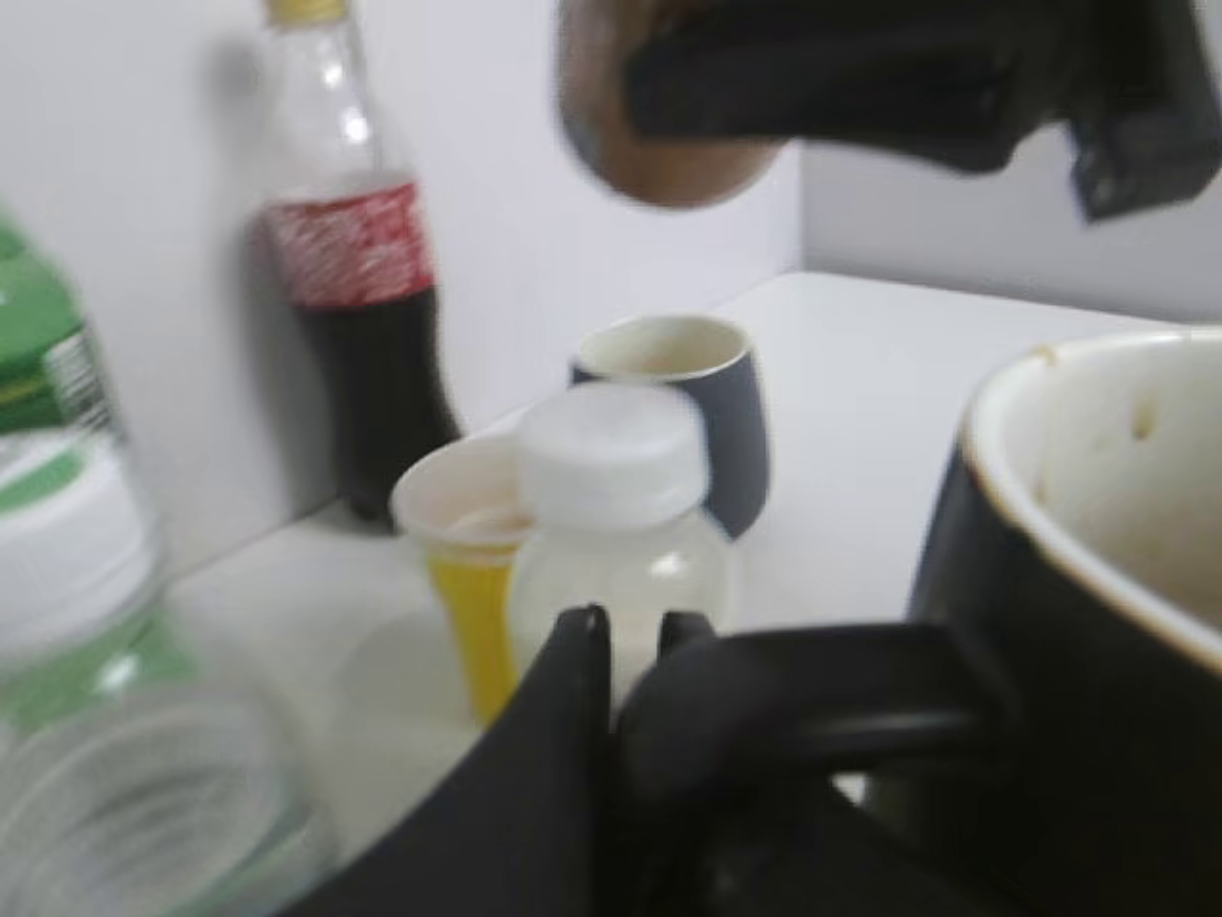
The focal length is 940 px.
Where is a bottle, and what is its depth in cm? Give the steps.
Location: (346, 209)
Opposite edges: (281, 272), (427, 242)
Size in the image = sqrt((427 - 281)^2 + (272 - 242)^2) = 149 px
Physical size ≈ 6.0 cm
Depth = focal length * physical size / size in the image = 940 * 6.0 / 149 = 37.9 cm
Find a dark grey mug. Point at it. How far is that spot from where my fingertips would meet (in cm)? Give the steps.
Where the fingertips would meet: at (628, 674), depth ≈ 12.0 cm
Dark grey mug: at (707, 342), depth ≈ 41.8 cm
Ahead = object depth - fingertip depth = 41.8 - 12.0 = 29.8 cm
Right of the fingertips ≈ 4.1 cm
Down from the fingertips ≈ -6.9 cm
Straight-line distance = sqrt(ahead^2 + right^2 + down^2) = sqrt(29.8^2 + 4.1^2 + (-6.9)^2) = 30.9 cm
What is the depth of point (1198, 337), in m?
0.108
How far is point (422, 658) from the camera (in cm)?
34.3
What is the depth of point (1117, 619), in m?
0.066
